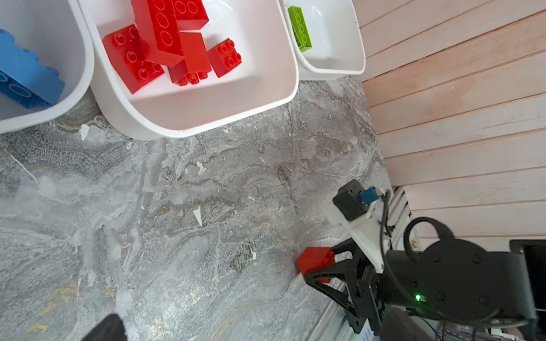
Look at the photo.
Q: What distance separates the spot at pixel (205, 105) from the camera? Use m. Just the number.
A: 0.322
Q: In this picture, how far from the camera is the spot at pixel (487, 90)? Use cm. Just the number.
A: 61.7
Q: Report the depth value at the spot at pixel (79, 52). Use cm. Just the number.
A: 18.1
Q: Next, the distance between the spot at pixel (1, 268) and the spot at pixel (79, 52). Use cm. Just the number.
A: 14.4
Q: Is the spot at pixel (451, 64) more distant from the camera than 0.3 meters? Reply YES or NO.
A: YES
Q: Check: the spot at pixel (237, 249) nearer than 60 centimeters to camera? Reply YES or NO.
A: YES
